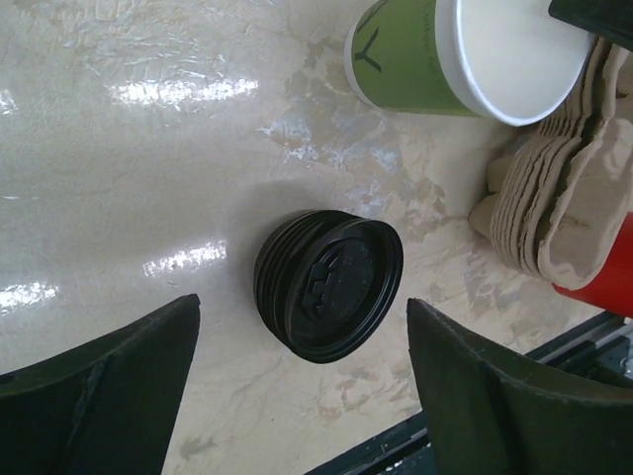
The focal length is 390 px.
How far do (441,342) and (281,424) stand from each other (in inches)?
8.71

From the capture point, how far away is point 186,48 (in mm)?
201

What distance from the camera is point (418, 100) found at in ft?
0.679

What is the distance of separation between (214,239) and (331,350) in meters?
0.100

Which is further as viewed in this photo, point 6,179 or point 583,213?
point 583,213

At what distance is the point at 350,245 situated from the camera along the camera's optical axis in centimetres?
23.6

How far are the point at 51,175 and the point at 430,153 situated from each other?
245 mm

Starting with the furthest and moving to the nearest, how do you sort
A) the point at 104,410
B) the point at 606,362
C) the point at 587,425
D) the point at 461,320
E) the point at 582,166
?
the point at 606,362
the point at 461,320
the point at 582,166
the point at 104,410
the point at 587,425

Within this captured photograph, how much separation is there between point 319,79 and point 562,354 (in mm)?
445

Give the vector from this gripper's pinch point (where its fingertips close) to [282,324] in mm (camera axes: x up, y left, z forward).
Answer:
(-22, 14, 66)

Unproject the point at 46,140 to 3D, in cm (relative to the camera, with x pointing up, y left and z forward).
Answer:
(4.8, 13.1, 18.1)

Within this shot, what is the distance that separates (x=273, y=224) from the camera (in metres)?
0.247

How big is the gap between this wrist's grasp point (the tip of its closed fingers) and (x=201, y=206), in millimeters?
107

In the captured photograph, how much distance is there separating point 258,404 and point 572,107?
305 millimetres

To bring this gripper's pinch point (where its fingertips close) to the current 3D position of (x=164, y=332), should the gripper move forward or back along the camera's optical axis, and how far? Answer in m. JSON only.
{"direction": "back", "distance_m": 0.035}

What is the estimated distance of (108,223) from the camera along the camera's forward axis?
7.94 inches

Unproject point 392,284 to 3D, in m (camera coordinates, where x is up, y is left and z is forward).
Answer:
(-0.030, -0.047, 0.261)

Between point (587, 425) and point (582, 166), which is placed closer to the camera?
point (587, 425)

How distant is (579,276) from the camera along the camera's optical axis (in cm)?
29.7

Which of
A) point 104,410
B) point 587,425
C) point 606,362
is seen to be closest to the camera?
point 587,425

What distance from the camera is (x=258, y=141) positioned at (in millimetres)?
230

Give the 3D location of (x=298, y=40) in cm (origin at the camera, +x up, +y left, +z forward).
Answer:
(11.9, 1.5, 22.8)

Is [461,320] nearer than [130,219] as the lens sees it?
No

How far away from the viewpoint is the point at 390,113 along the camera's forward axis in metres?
0.270

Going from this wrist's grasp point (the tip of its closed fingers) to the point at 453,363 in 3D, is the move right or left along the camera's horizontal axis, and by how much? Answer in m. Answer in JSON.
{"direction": "right", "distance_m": 0.041}

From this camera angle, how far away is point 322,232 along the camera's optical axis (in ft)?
0.693

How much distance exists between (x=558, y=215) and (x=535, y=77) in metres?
0.108
